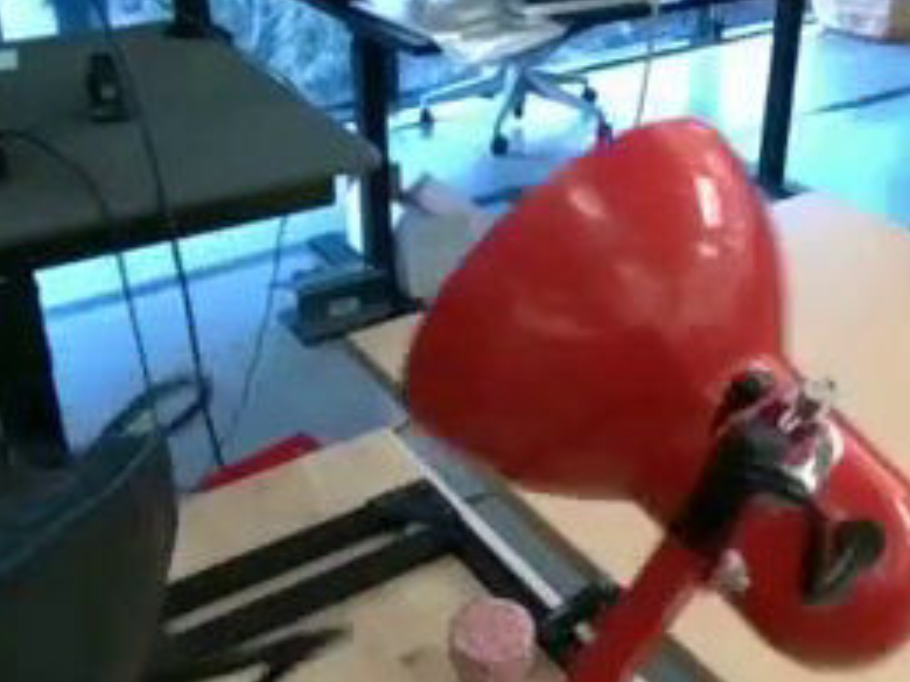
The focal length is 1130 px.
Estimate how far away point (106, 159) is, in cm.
115.9
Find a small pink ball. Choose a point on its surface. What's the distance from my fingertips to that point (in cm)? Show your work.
Where the fingertips would meet: pixel (593, 478), depth ≈ 10.9 cm
Small pink ball: pixel (491, 652), depth ≈ 81.6 cm
Ahead = object depth - fingertip depth = 81.6 - 10.9 = 70.7 cm
Right of the fingertips ≈ -0.5 cm
Down from the fingertips ≈ 24.6 cm
Distance = √(ahead² + right² + down²) = √(70.7² + (-0.5)² + 24.6²) = 74.9 cm
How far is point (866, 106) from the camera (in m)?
4.371
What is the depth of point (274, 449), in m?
1.300
